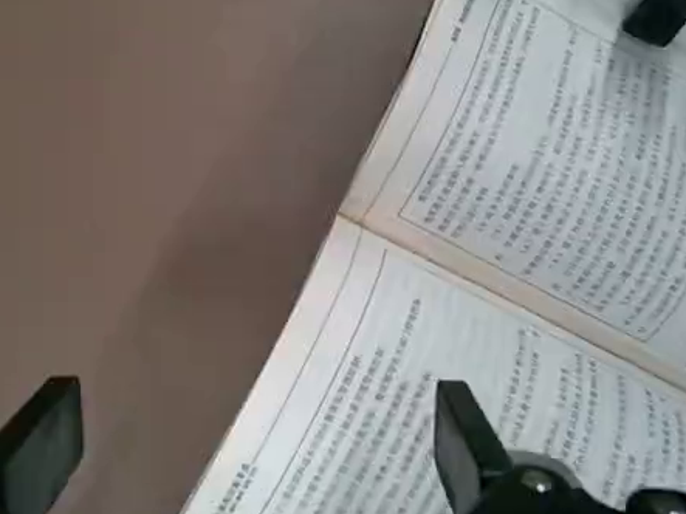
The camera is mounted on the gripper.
The distance from the fingertips to the book at (539,279) is 148 mm.
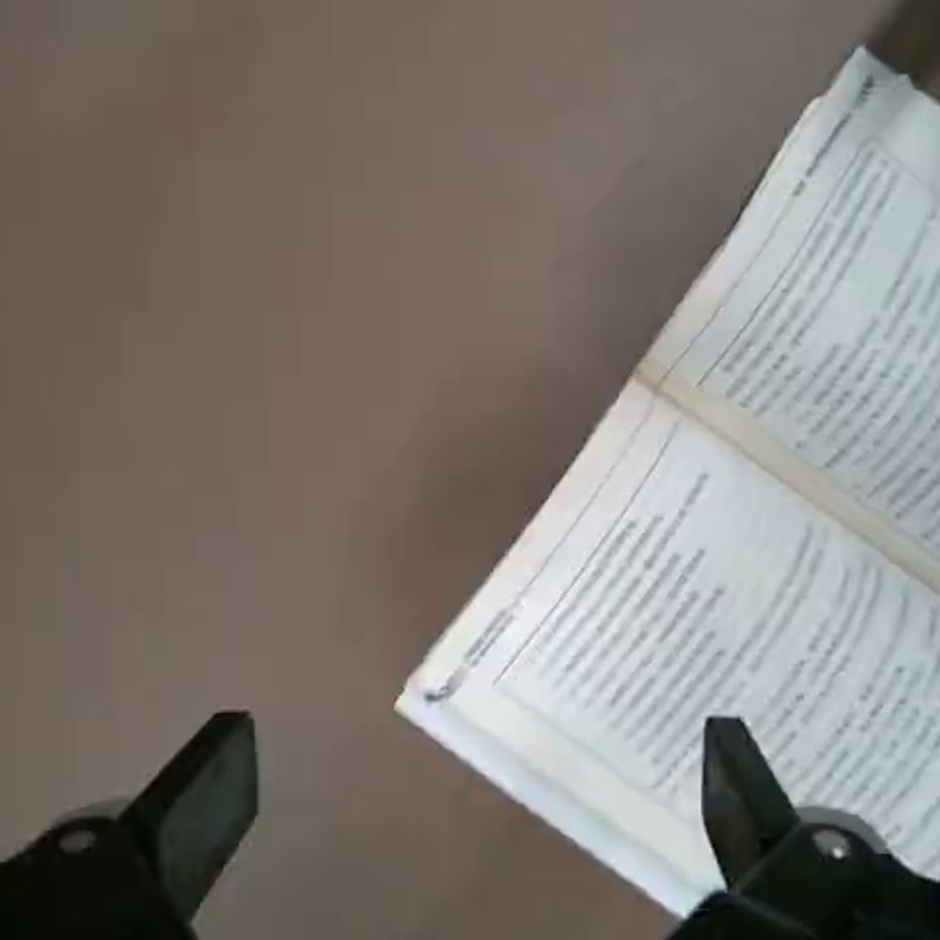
The distance from the fingertips to the book at (835,570) is 177 mm.
